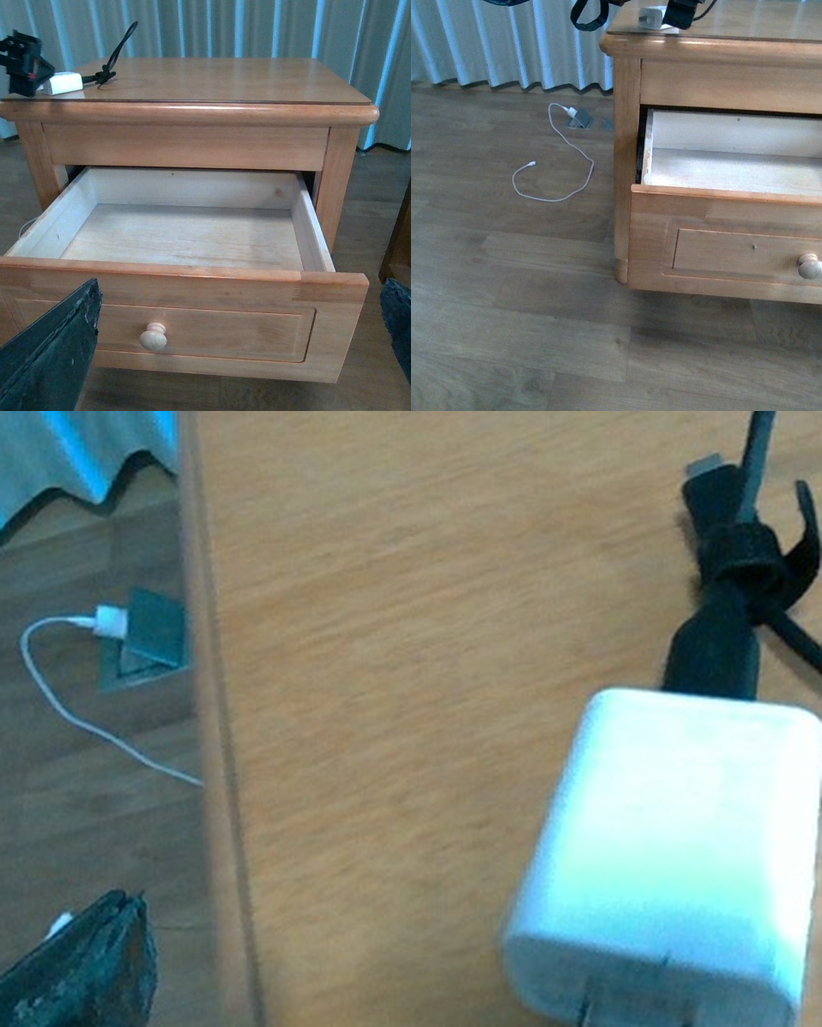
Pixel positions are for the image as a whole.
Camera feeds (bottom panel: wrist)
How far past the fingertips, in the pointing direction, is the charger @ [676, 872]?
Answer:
20 millimetres from the fingertips.
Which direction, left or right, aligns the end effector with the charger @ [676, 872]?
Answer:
It's right for the charger @ [676, 872].
